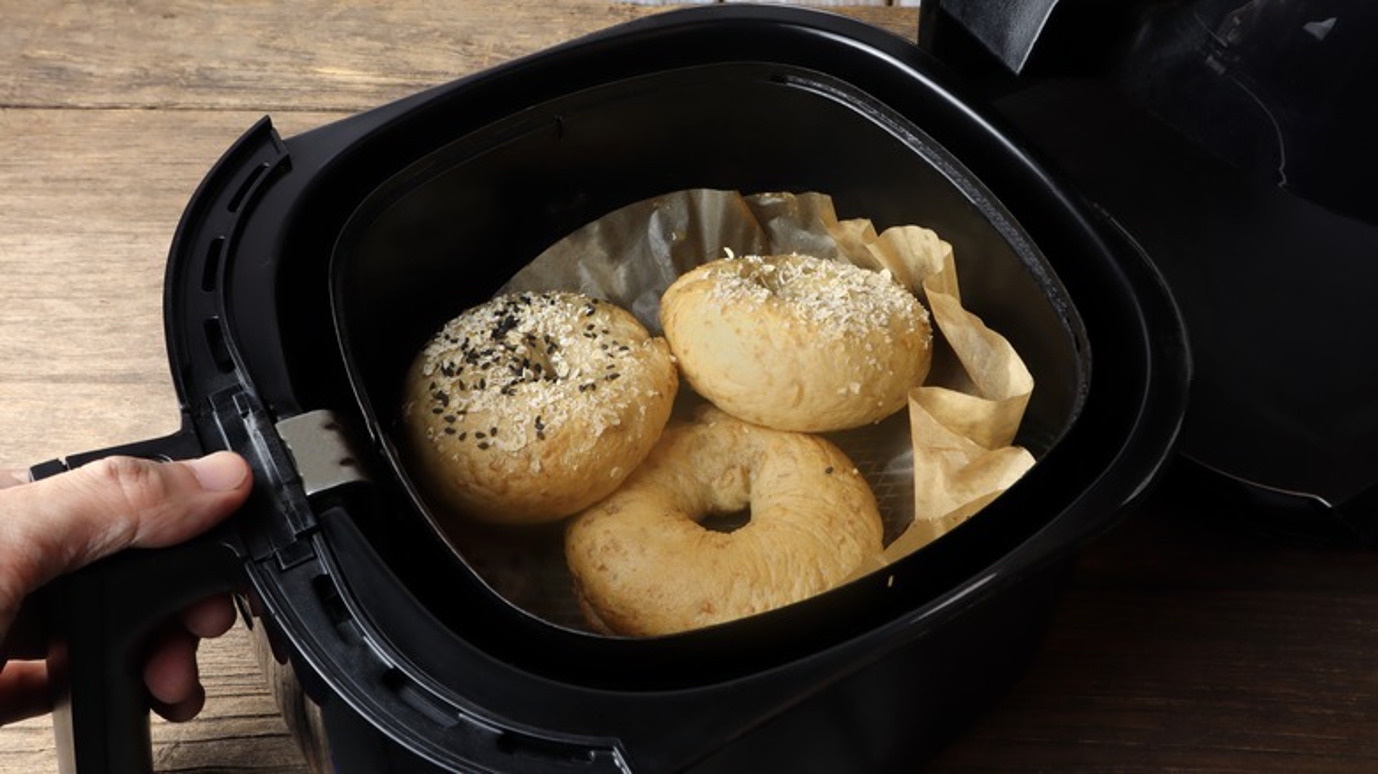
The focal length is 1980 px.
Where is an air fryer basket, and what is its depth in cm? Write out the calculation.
Position in the image: (666, 152)
Edges: (348, 227), (1016, 227)
Span in the image = 1016 - 348 = 668 px
Actual span ≈ 21.1 cm
Distance = focal length * actual span / span in the image = 1980 * 21.1 / 668 = 62.5 cm
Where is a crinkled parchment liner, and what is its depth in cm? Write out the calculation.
Position in the image: (887, 455)
Edges: (506, 290), (1030, 386)
Span in the image = sqrt((1030 - 506)^2 + (386 - 290)^2) = 533 px
Actual span ≈ 16.8 cm
Distance = focal length * actual span / span in the image = 1980 * 16.8 / 533 = 62.4 cm
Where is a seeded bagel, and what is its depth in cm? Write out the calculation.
Position in the image: (536, 405)
Edges: (408, 455), (670, 359)
Span in the image = sqrt((670 - 408)^2 + (455 - 359)^2) = 279 px
Actual span ≈ 8.5 cm
Distance = focal length * actual span / span in the image = 1980 * 8.5 / 279 = 60.3 cm
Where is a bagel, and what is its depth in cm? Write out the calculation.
Position in the image: (711, 566)
Edges: (573, 573), (870, 488)
Span in the image = sqrt((870 - 573)^2 + (573 - 488)^2) = 309 px
Actual span ≈ 9.2 cm
Distance = focal length * actual span / span in the image = 1980 * 9.2 / 309 = 59.0 cm
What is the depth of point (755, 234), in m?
0.663
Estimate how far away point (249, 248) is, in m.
0.579
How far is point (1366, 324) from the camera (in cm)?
65.4
